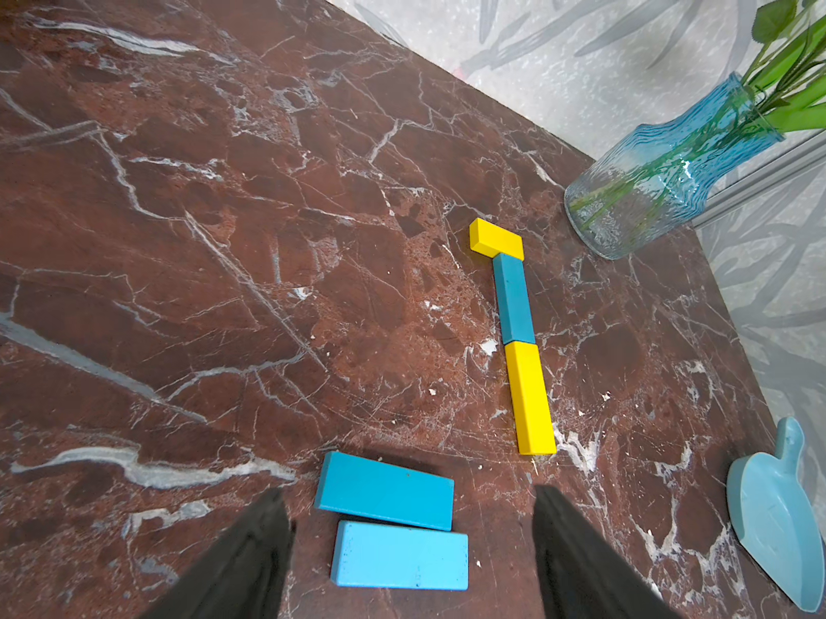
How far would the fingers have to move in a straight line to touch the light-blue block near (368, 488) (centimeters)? 13.1
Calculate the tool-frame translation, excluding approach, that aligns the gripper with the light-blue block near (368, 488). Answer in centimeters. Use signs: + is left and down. [2.5, 10.0]
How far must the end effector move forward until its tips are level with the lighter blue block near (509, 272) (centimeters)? 26.9
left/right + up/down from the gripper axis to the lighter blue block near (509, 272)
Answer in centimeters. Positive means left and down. [-10.4, 4.1]
